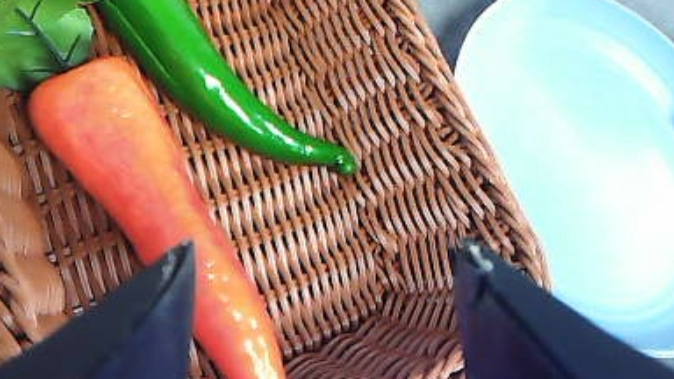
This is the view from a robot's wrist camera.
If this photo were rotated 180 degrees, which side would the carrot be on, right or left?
right

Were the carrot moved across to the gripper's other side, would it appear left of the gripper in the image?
no

